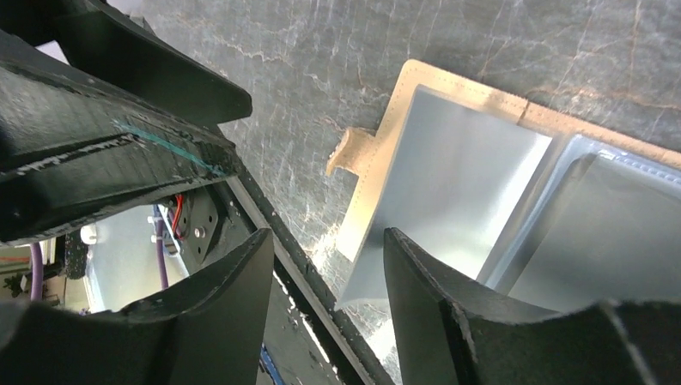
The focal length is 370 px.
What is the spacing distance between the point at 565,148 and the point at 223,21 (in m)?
0.284

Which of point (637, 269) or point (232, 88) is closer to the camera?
point (637, 269)

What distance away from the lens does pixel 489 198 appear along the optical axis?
14.7 centimetres

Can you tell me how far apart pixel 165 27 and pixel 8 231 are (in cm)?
36.4

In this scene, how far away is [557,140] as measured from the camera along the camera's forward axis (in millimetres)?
138

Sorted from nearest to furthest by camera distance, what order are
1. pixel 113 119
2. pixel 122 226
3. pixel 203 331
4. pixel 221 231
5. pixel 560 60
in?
pixel 203 331 → pixel 113 119 → pixel 560 60 → pixel 221 231 → pixel 122 226

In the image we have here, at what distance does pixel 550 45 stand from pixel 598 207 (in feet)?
0.203

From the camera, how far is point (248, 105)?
0.189 metres

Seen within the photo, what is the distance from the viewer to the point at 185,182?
130 mm

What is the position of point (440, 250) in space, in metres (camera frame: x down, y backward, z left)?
(0.024, -0.156, -0.042)

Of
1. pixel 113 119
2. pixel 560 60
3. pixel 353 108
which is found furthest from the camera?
pixel 353 108

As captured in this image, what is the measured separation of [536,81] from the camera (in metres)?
0.143

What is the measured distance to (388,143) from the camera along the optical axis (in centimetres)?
18.4

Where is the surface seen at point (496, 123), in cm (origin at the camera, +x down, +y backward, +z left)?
(-2.6, -14.2, -5.9)

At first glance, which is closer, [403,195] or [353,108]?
[403,195]

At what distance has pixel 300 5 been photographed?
239 millimetres

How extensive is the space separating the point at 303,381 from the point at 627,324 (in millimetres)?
255

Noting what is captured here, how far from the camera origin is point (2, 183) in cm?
11.3

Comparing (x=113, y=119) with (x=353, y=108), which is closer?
(x=113, y=119)

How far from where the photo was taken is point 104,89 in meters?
0.112

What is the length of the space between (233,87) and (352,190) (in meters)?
0.085

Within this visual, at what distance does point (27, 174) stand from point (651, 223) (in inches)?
7.91

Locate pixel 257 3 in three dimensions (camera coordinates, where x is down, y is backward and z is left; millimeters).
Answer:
(-142, -274, 62)
